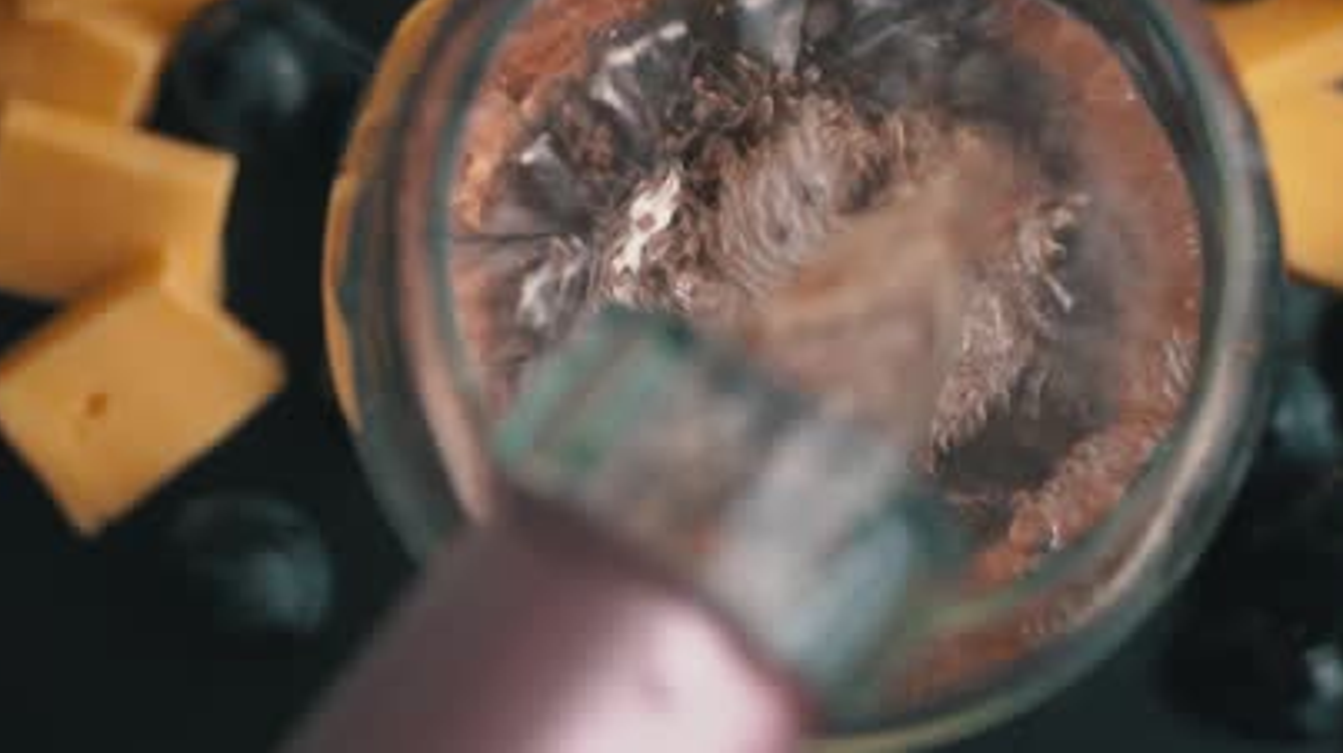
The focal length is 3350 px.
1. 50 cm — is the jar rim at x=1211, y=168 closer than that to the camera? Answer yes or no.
yes
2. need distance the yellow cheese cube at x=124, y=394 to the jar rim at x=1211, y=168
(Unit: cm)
12.8 cm
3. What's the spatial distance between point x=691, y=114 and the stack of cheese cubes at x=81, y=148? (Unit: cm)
8.5 cm
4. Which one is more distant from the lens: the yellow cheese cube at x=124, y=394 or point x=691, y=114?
the yellow cheese cube at x=124, y=394
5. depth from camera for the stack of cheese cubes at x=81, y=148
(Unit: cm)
34.5 cm
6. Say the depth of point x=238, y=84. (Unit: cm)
34.2 cm
